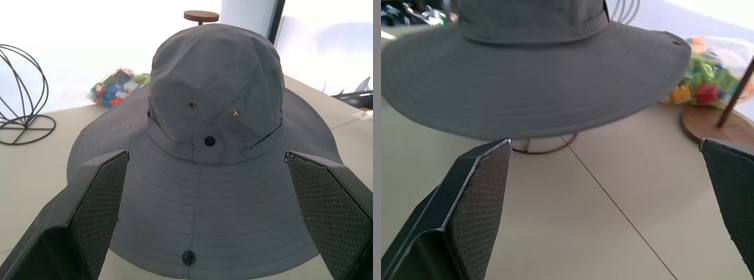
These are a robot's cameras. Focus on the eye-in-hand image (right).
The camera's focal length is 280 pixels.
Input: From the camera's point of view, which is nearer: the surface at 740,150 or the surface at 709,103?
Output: the surface at 740,150
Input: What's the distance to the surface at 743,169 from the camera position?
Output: ~3.0 inches
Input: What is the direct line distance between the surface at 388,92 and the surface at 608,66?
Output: ~6.3 inches
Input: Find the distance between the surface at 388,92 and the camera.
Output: ~7.4 inches
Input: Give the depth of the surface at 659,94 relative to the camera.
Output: ~7.7 inches
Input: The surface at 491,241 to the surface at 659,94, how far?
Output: ~6.2 inches
